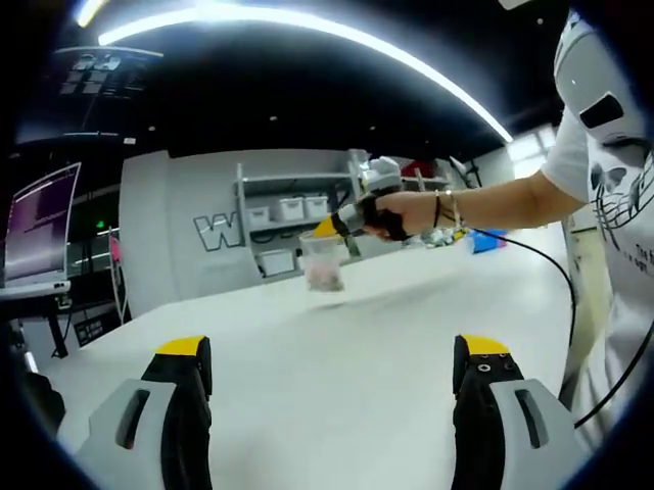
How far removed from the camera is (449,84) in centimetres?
181.0

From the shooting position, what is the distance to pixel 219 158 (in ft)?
9.72

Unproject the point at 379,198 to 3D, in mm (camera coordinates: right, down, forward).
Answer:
(81, -77, 351)

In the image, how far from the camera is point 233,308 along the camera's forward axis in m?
0.56

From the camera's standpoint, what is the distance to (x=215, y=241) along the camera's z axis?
112.29 inches

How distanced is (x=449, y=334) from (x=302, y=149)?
404.8cm

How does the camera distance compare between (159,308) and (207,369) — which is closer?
(207,369)

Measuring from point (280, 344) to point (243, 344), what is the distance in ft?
0.20

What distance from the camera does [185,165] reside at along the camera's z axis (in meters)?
2.65

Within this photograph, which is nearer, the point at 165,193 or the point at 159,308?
the point at 159,308

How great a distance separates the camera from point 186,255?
2.54 metres

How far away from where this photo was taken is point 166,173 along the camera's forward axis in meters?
2.32

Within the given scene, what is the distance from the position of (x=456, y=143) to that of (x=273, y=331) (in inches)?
226.19

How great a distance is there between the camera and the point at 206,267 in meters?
1.35

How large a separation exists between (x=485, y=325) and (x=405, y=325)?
10.0cm

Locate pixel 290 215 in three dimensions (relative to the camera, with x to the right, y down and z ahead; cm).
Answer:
(-50.6, -36.2, 267.0)

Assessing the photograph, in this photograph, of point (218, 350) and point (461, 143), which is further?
point (461, 143)

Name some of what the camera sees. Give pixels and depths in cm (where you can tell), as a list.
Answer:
- clear resealable bag (326, 270)
- white table (336, 398): 12.7 cm
- monitor (41, 219)
- black cable (568, 281)
